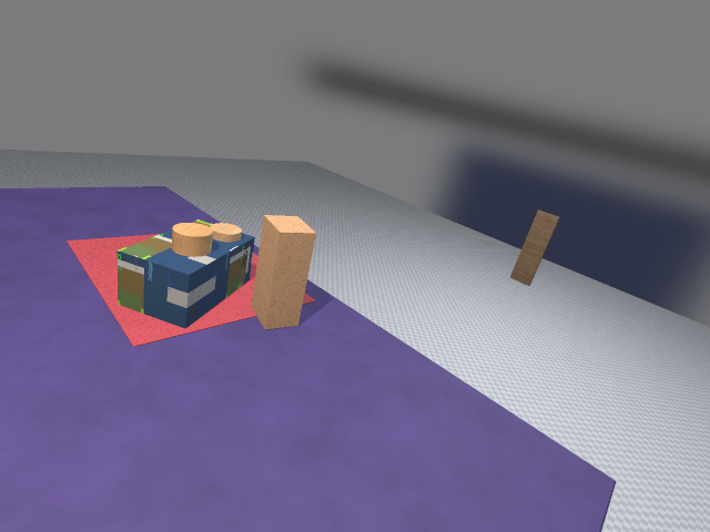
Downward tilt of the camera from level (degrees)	23
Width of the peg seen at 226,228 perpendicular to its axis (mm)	43
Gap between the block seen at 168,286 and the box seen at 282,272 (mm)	39
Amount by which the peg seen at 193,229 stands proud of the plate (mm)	27
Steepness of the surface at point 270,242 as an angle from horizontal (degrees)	90
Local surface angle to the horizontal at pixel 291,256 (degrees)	90
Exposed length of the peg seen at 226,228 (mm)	12
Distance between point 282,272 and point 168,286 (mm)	132
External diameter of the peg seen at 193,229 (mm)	47
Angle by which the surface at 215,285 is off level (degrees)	90
